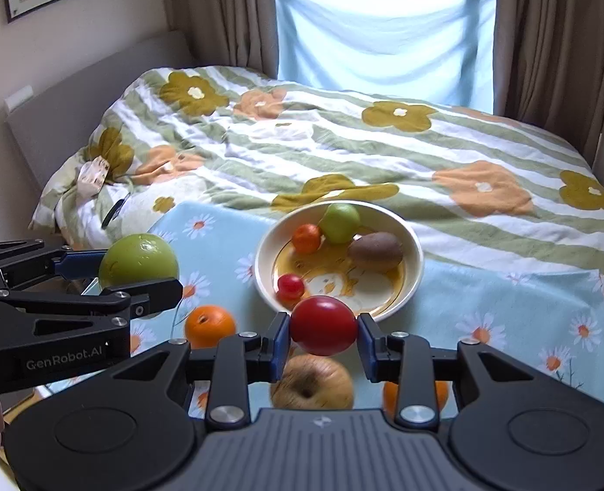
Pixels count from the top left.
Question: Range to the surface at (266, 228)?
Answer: Approximately 18.6 inches

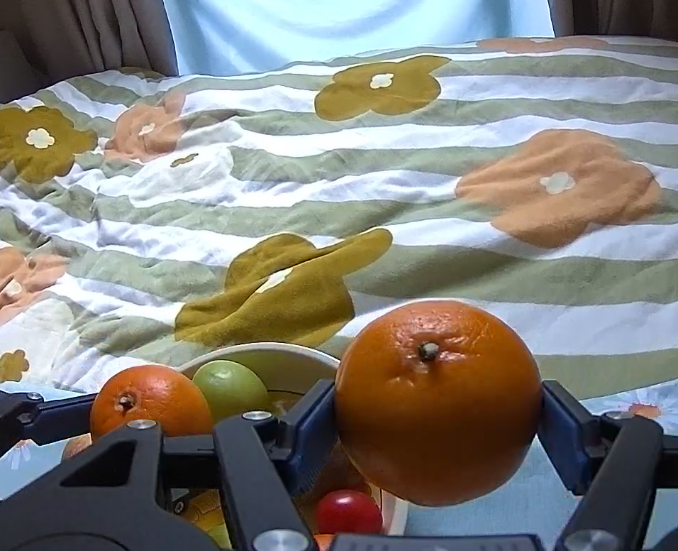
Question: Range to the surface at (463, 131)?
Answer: Approximately 33.1 inches

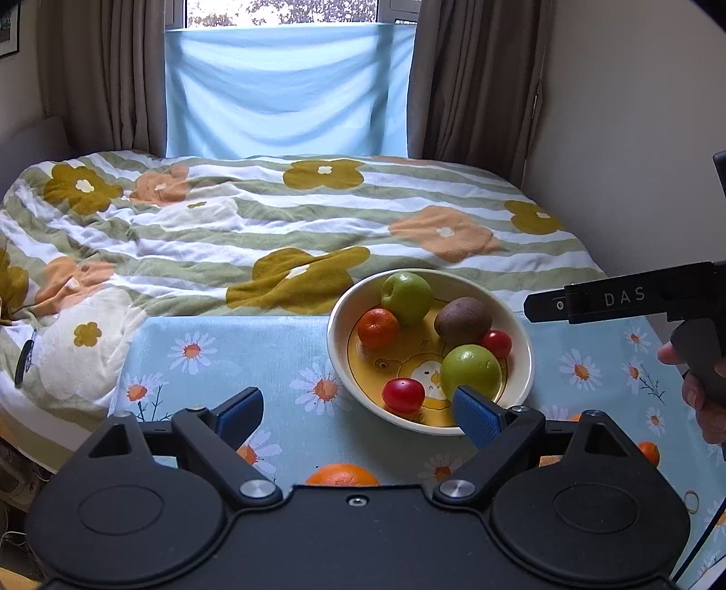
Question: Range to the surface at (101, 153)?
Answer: Approximately 38.2 inches

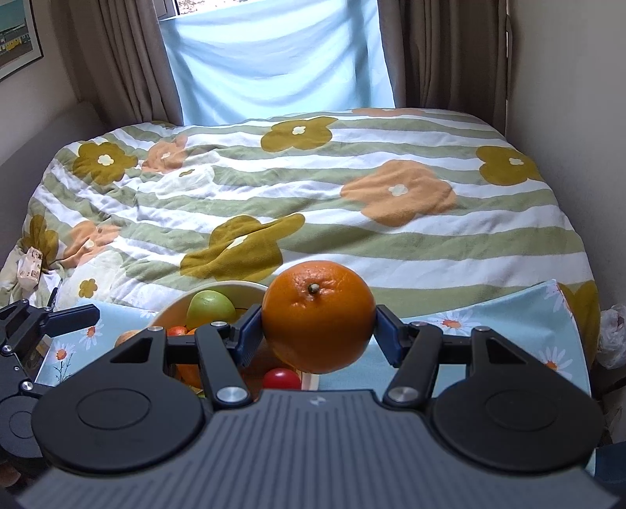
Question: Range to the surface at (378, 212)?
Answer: Approximately 25.5 inches

